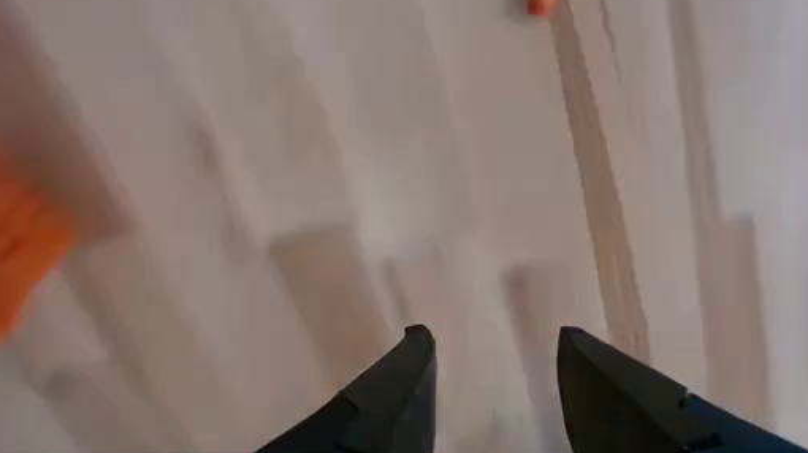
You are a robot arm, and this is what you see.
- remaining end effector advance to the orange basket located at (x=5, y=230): 71 mm
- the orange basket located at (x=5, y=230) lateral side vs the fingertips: left
